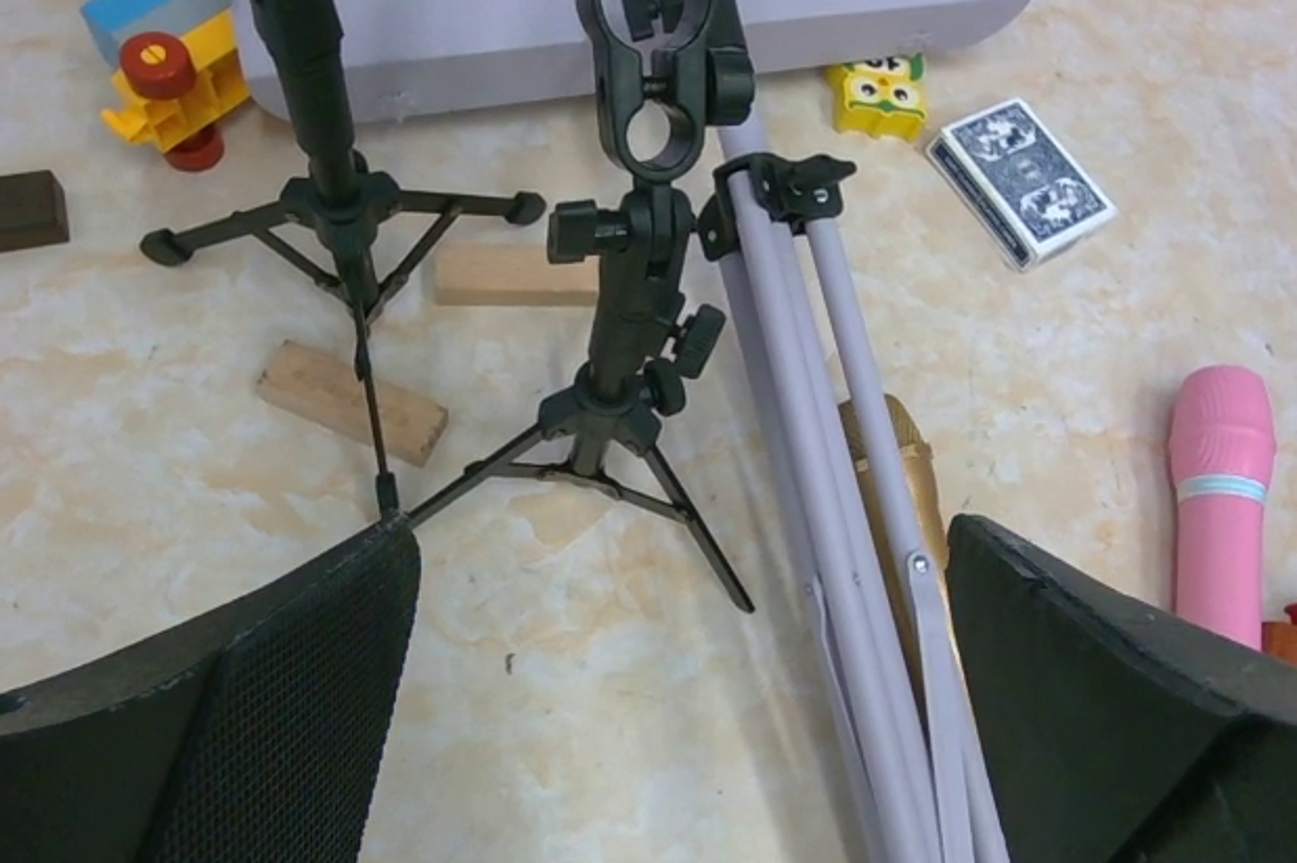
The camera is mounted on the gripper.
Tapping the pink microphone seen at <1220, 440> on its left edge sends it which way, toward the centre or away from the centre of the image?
Away from the centre
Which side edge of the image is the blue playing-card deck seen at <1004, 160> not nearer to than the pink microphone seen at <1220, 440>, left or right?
Right
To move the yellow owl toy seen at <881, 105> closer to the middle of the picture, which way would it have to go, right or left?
Left
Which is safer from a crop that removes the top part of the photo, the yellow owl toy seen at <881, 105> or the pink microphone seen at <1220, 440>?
The pink microphone
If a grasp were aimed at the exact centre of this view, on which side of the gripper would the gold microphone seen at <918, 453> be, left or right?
Right
